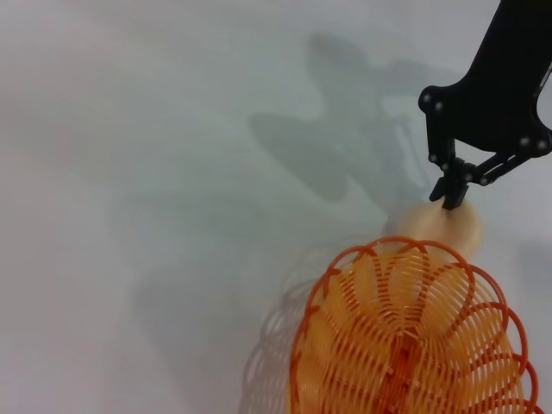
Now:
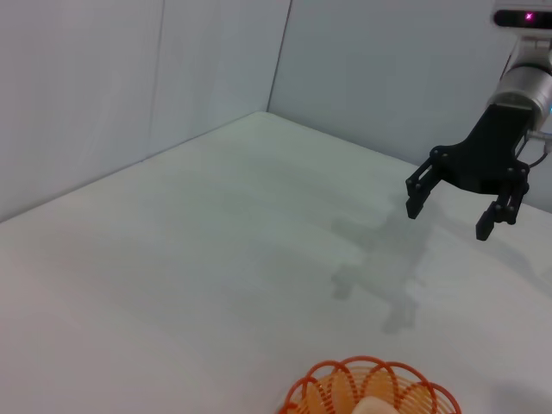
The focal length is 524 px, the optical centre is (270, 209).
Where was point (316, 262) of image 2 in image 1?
[318, 95]
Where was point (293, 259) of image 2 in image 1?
[290, 91]
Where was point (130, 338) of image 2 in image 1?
[95, 212]
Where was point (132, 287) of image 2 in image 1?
[89, 139]
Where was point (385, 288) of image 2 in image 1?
[399, 126]
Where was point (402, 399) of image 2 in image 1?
[432, 280]
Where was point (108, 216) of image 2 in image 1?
[43, 34]
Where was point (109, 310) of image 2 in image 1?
[63, 174]
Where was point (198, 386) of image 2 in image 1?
[188, 271]
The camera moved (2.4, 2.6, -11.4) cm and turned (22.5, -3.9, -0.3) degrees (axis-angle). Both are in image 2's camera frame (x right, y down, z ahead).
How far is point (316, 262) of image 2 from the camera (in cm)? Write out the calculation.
Match in image 1: (318, 95)
Lens distortion: small
Corrected for the turn = (318, 95) rotated by (-22.5, 3.9, 0.3) degrees = (354, 304)
Disparity in y = 304 − 262 = 42 px
Pixels from centre = 304 − 209 = 95 px
Depth = (focal length × move down − pixels from centre × move ahead) ÷ disparity = (524 × 2.6 − 95 × (-11.4)) ÷ 42 = (1362.4 − (-1083)) ÷ 42 = 2445.4 ÷ 42 = 58.2 cm
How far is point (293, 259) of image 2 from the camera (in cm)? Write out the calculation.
Match in image 1: (290, 91)
Lens distortion: small
Corrected for the turn = (290, 91) rotated by (-22.5, 3.9, 0.3) degrees = (326, 300)
Disparity in y = 300 − 259 = 41 px
Pixels from centre = 300 − 209 = 91 px
Depth = (focal length × move down − pixels from centre × move ahead) ÷ disparity = (524 × 2.6 − 91 × (-11.4)) ÷ 41 = (1362.4 − (-1037.4)) ÷ 41 = 2399.8 ÷ 41 = 58.5 cm
